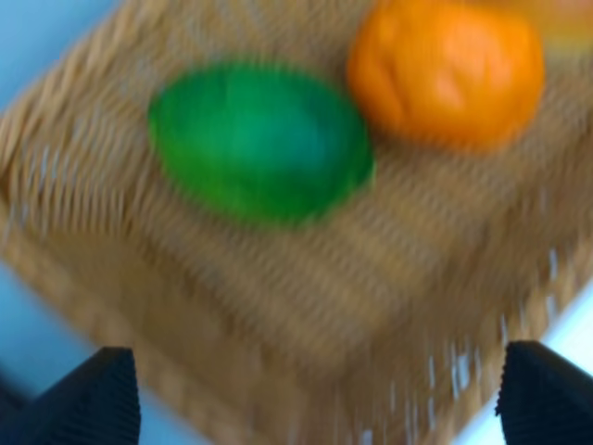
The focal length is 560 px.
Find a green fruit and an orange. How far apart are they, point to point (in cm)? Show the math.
Green fruit: pixel (259, 139), depth: about 20.1 cm
Orange: pixel (449, 69), depth: about 17.1 cm
Difference in the image plane: about 6.2 cm
Depth difference = 20.1 - 17.1 = 3.0 cm
Straight-line distance = sqrt(difference in the image plane^2 + depth difference^2) = sqrt(6.2^2 + 3.0^2) = 6.9 cm
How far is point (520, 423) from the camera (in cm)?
11.1
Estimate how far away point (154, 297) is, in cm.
22.8
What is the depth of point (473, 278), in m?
0.229
